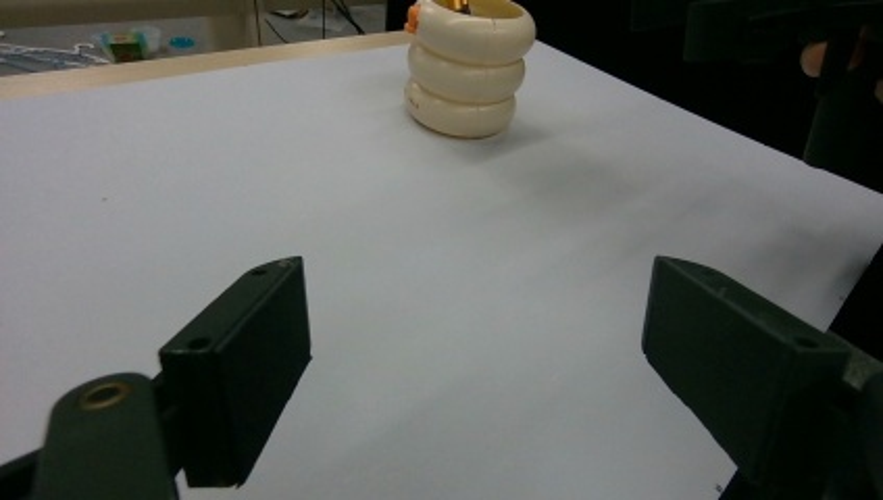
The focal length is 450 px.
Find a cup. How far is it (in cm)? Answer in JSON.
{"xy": [469, 80], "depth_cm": 35.5}
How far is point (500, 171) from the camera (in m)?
0.37
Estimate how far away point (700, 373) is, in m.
0.09
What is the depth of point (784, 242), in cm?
35.2
